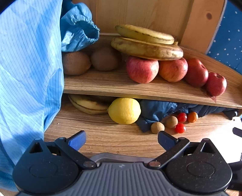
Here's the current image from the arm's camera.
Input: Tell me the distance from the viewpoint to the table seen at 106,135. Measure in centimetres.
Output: Approximately 22 cm.
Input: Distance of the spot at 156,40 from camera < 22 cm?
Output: yes
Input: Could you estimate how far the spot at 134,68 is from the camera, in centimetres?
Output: Somewhere near 18 cm.
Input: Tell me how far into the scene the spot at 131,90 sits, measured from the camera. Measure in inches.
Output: I'd say 8 in.
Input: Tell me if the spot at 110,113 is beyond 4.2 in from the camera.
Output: yes
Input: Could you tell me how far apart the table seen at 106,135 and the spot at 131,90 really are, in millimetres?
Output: roughly 104 mm
